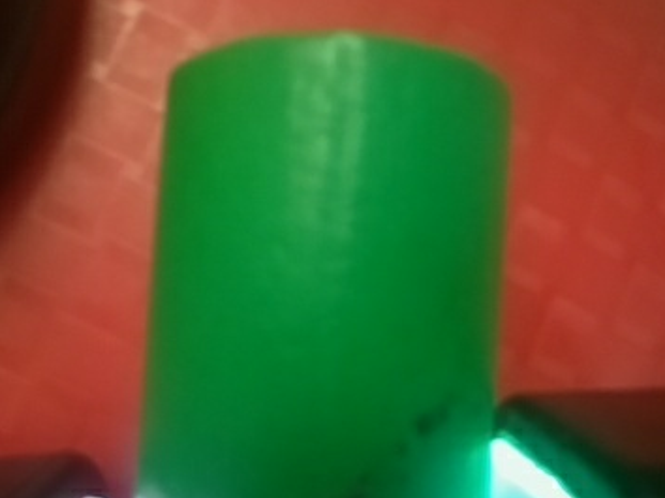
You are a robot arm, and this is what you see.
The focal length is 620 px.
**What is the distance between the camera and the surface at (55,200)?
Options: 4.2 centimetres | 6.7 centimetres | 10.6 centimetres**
6.7 centimetres

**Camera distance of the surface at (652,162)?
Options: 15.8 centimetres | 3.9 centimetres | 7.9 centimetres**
7.9 centimetres

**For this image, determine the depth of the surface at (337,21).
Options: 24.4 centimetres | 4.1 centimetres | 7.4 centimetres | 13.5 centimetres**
7.4 centimetres

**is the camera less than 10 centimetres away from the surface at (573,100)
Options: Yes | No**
Yes

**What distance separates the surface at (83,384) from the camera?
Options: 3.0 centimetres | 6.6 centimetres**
6.6 centimetres

